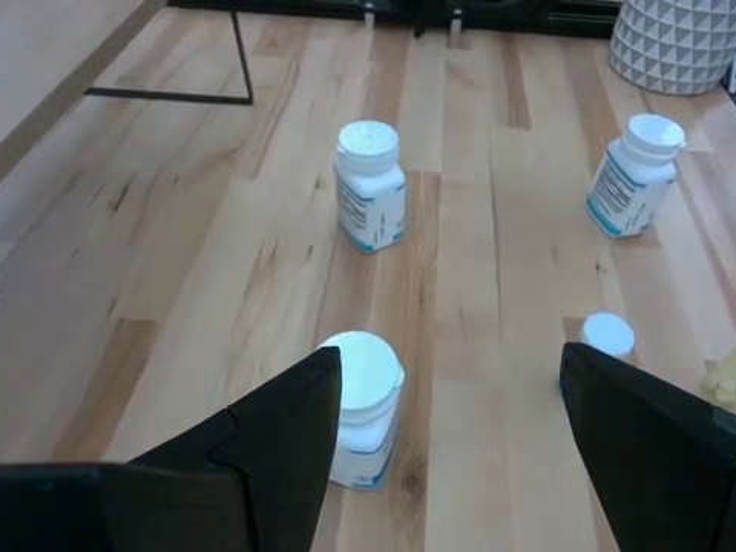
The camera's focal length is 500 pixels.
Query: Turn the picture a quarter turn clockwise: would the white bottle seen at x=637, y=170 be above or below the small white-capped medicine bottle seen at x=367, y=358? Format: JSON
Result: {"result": "below"}
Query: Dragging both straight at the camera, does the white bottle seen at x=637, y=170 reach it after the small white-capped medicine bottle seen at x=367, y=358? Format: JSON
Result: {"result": "yes"}
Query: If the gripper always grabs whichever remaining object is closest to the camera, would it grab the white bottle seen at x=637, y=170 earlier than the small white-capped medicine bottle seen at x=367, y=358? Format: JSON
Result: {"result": "no"}
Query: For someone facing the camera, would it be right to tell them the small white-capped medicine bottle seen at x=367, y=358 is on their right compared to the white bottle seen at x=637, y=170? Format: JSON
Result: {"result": "yes"}
